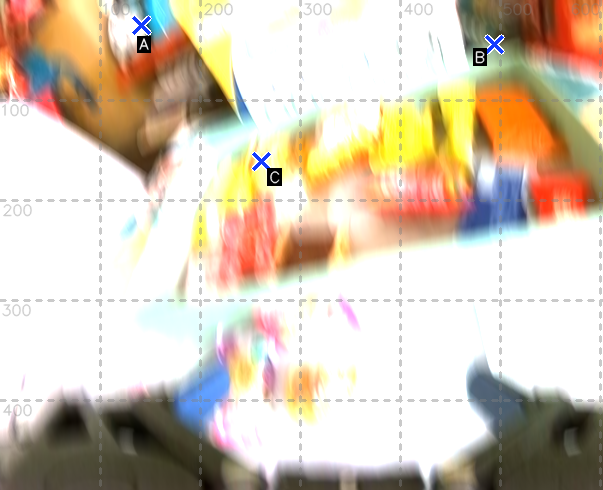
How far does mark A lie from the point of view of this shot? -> About 539 mm.
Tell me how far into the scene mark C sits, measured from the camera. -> Estimated at 399 mm.
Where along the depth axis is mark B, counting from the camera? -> The camera is 397 mm from mark B.
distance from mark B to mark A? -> 586 mm
